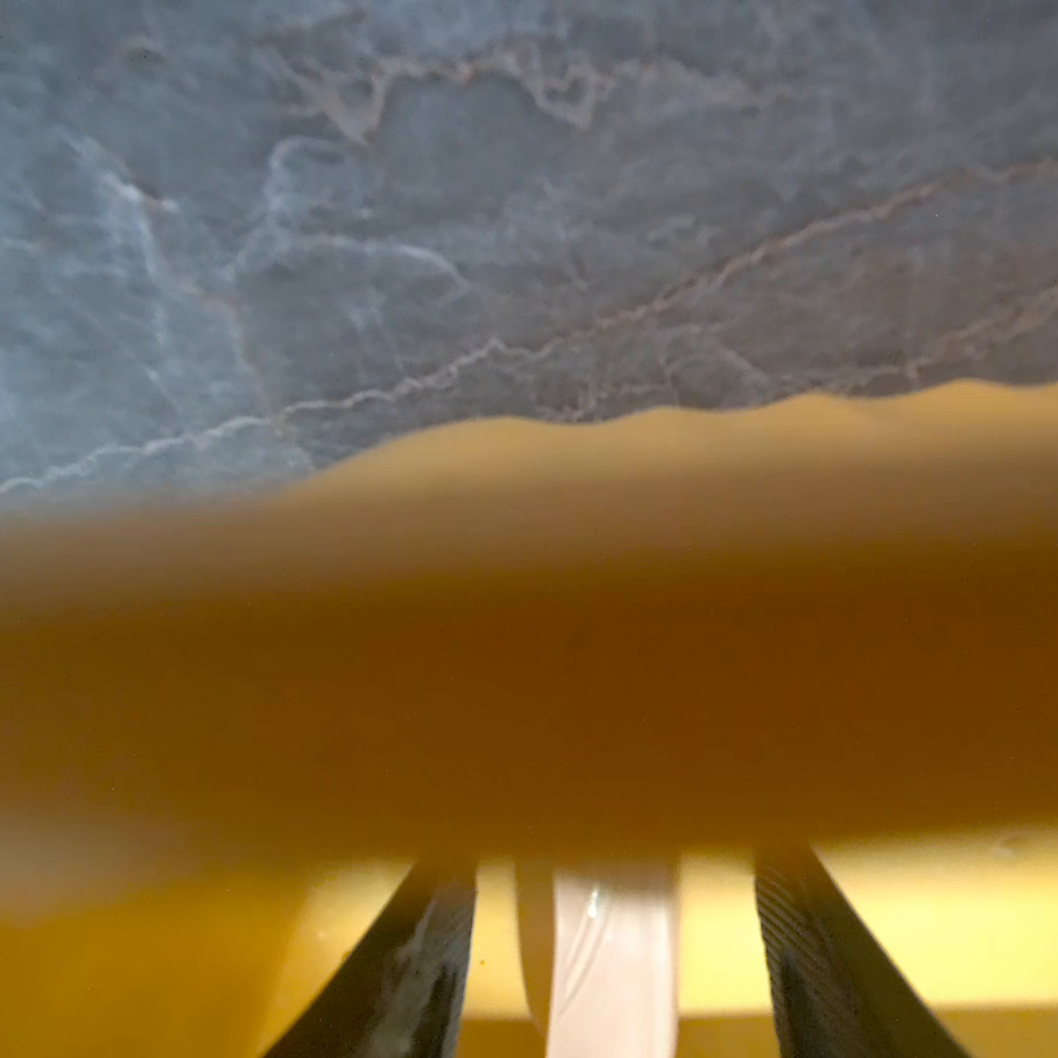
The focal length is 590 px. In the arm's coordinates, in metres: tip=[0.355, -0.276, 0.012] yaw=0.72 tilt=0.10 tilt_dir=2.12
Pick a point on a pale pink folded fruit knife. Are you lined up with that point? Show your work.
Pale pink folded fruit knife: pixel (611, 961)
Where the gripper would land: (604, 859)
Gap right in the image ≈ 0.001 m
Gap up in the image ≈ -0.013 m
Image right, in the arm's axes = (cos(yaw), sin(yaw)) = (cos(0.72), sin(0.72)) = (0.752, 0.659)
Image up, in the arm's axes = (-sin(yaw), cos(yaw)) = (-0.659, 0.752)
Move = gap right × image right + gap up × image up = 0.001 × (0.752, 0.659) + (-0.013) × (-0.659, 0.752) = (0.009, -0.009) m
Goal = tip + move = (0.355, -0.276) + (0.009, -0.009) = (0.364, -0.285) m
Length of the move = √(0.009² + (-0.009)²) = 0.013 m
Lined up (within 0.02 m)? 0.013 < 0.02, so yes
